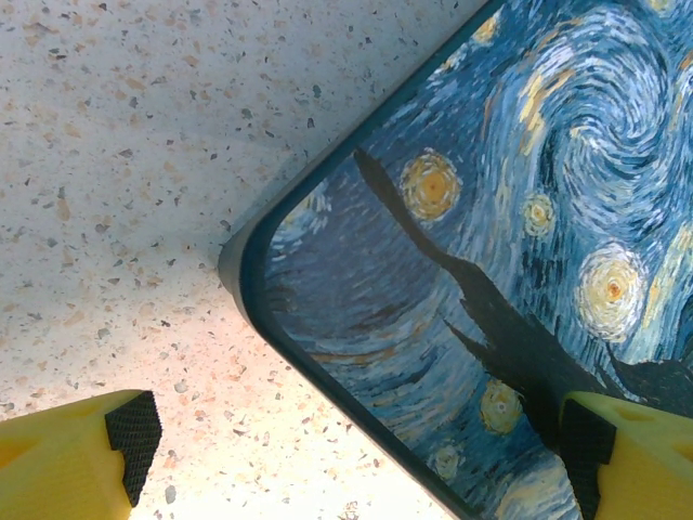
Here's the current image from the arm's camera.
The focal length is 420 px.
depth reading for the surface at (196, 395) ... 13.4 centimetres.
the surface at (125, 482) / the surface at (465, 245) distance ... 8.2 centimetres.
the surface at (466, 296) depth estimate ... 8.3 centimetres.
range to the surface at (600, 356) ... 9.5 centimetres.
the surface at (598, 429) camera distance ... 7.7 centimetres.
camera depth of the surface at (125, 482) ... 8.3 centimetres.
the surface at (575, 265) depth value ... 9.2 centimetres.
